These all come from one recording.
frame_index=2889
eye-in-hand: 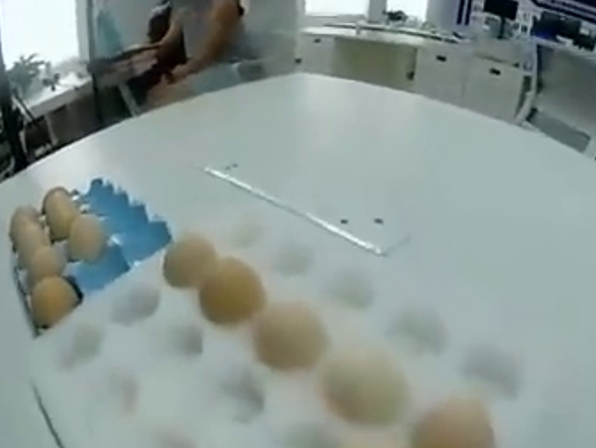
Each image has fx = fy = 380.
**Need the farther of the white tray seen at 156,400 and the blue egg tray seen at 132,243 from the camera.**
The blue egg tray

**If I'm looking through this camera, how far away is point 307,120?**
67.3 centimetres

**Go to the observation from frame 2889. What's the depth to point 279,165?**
50.1 centimetres

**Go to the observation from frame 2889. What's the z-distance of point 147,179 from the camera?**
50.0 centimetres

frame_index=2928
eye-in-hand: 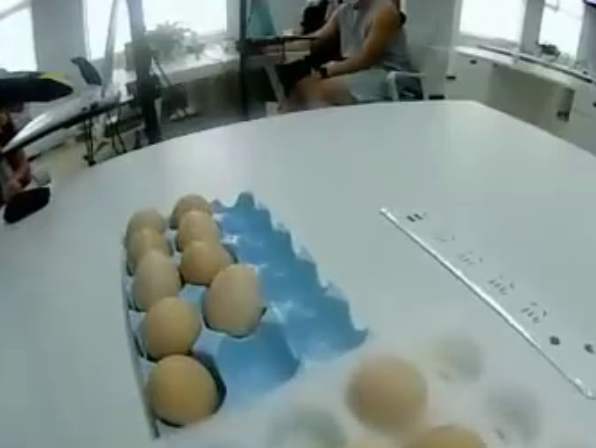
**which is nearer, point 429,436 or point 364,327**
Point 429,436

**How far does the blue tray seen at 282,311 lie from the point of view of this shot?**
24.5 centimetres

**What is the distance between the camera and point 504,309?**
27.2 centimetres

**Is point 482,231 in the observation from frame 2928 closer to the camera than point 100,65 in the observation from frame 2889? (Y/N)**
Y

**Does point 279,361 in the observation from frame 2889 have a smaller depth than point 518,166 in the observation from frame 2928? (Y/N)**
Y

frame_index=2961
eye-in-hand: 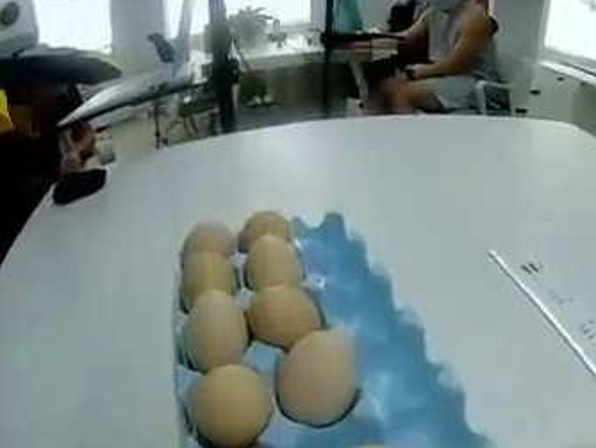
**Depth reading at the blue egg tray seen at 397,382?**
18.7 centimetres

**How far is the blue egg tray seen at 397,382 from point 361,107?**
216.0 centimetres

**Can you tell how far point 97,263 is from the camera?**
36.7 centimetres

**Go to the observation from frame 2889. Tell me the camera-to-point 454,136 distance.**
61.8 centimetres

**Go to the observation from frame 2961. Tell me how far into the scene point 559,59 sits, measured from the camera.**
404.2 centimetres

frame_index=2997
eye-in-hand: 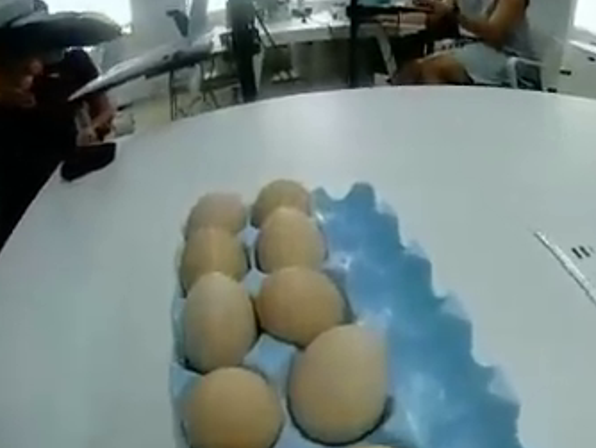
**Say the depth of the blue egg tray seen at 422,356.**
16.4 centimetres

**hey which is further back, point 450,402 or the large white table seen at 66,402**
The large white table seen at 66,402

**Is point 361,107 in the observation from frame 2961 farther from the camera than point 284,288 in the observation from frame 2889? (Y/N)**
Y

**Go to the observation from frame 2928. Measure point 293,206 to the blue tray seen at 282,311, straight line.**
20.8 centimetres

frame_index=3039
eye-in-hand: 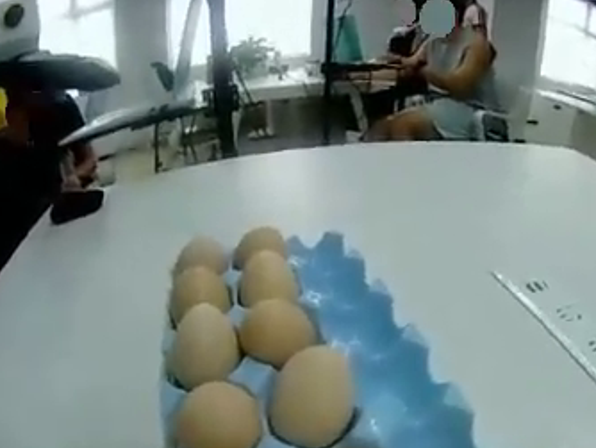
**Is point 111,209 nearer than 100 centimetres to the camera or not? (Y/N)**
Y

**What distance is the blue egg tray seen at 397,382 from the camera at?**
18.2 centimetres

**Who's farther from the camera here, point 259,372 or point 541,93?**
Point 541,93

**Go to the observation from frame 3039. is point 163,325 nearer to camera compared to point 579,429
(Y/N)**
N

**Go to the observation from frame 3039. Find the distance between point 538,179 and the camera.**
55.2 centimetres

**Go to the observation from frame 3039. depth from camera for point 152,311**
29.5 centimetres

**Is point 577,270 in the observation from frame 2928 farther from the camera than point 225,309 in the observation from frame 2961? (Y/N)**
Y

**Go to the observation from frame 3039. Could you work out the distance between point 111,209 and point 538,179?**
69.4 centimetres

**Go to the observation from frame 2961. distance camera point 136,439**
19.2 centimetres

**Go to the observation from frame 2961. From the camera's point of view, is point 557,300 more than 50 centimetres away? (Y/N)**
N

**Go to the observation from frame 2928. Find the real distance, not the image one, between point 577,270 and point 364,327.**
25.6 centimetres

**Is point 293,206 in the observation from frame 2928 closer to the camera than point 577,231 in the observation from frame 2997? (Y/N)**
N

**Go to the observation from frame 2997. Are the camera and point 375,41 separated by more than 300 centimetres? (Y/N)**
N

